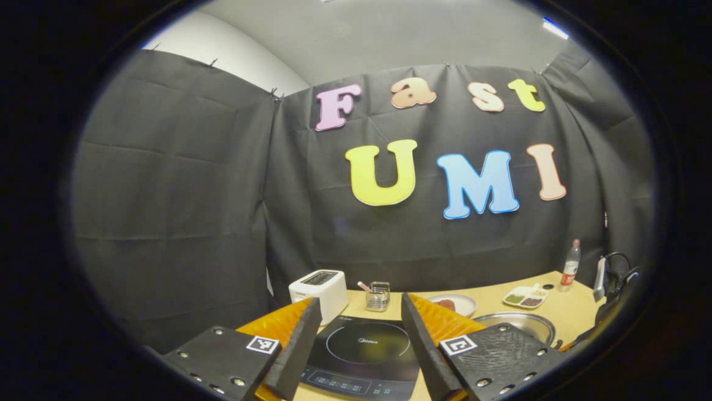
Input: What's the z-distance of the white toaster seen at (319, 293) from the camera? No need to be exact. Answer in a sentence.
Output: The white toaster seen at (319, 293) sits about 54 cm away.
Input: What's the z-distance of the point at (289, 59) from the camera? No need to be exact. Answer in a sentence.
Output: The point at (289, 59) sits about 204 cm away.
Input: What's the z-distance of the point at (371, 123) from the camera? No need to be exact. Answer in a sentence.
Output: The point at (371, 123) sits about 100 cm away.
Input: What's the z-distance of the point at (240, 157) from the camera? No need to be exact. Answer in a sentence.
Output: The point at (240, 157) sits about 101 cm away.
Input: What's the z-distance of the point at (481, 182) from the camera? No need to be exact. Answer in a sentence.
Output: The point at (481, 182) sits about 78 cm away.
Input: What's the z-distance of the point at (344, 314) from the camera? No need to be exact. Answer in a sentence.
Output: The point at (344, 314) sits about 64 cm away.
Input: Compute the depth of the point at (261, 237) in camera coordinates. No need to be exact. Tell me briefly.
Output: Looks like 102 cm.
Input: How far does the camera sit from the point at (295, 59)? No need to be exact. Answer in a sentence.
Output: I'd say 206 cm.
